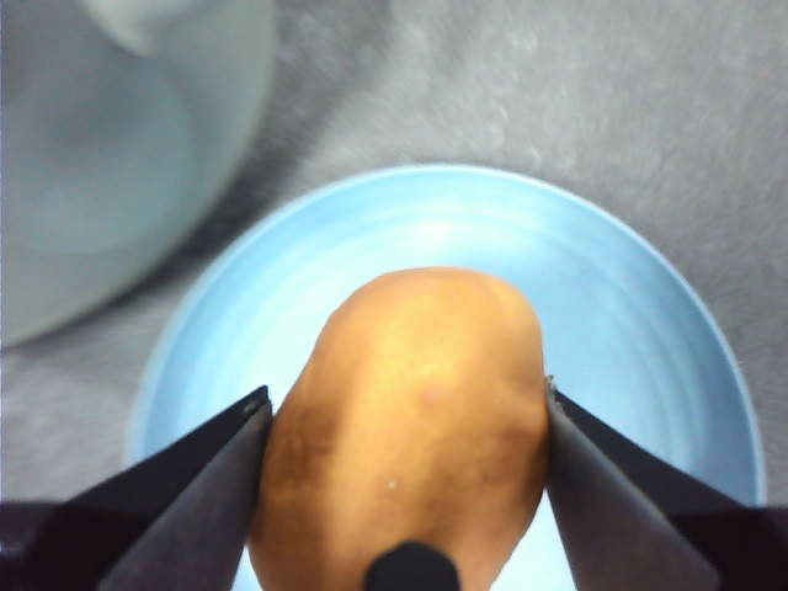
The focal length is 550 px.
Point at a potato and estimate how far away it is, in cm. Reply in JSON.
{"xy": [409, 431], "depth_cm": 9.1}
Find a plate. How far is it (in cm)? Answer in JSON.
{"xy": [635, 347], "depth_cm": 20.6}
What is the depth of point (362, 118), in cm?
24.6
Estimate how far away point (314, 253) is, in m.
0.215
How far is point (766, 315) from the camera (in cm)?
21.3
